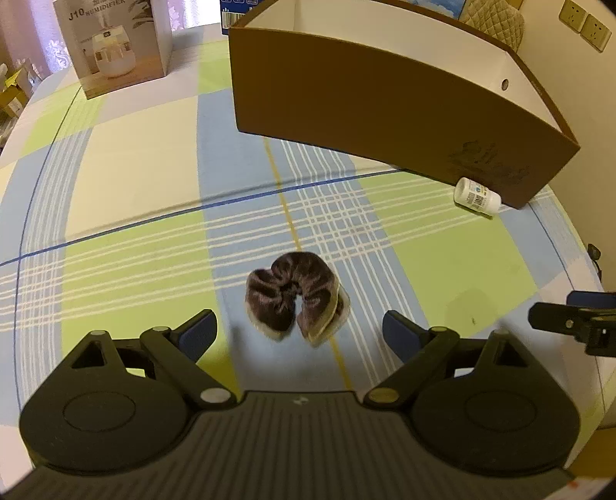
- The dark brown scrunchie at x=298, y=273: how wide? [cm] Roughly is fine. Leave out the unit.
= 6
- Let me check the distance from the humidifier box at x=394, y=82 to the dark brown scrunchie at x=298, y=273. [cm] Roughly is fine. Leave out the unit.
= 16
- Estimate the camera's range to the dark brown scrunchie at x=298, y=273. [cm] Roughly is fine. Leave out the unit.
= 18
